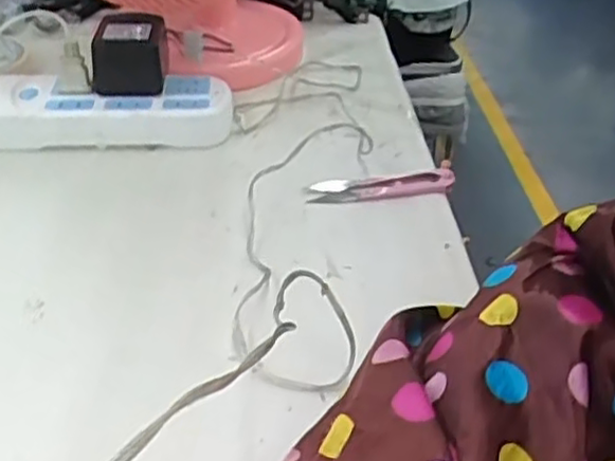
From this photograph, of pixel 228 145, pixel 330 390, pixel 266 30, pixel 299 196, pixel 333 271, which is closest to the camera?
pixel 330 390

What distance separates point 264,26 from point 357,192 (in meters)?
0.27

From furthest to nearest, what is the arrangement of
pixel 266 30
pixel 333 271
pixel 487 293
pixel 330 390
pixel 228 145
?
pixel 266 30
pixel 228 145
pixel 333 271
pixel 330 390
pixel 487 293

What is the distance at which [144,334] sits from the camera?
385 mm

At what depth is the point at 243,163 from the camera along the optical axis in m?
0.53

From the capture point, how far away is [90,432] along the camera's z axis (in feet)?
1.09

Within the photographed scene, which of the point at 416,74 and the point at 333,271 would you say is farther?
the point at 416,74

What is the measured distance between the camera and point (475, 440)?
25.8 centimetres

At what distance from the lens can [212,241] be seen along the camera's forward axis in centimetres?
46.1

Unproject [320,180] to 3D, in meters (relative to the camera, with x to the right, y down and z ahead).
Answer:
(0.009, -0.035, 0.507)

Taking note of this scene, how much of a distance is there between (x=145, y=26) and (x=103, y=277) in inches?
8.77

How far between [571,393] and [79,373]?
0.762 ft

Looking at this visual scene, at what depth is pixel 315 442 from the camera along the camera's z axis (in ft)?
0.96

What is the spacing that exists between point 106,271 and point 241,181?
11.9 cm

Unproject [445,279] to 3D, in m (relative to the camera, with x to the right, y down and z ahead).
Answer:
(0.083, 0.030, 0.440)

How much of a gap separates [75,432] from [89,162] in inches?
9.70

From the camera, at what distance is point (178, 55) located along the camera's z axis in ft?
2.04

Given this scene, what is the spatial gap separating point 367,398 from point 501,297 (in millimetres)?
75

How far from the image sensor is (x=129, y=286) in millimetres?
419

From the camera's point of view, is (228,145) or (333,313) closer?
(333,313)

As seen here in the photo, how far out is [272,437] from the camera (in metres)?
0.33

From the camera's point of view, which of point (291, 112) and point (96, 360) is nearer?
point (96, 360)

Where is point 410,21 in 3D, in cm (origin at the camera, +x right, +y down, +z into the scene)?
(19.1, -39.0, 135.1)
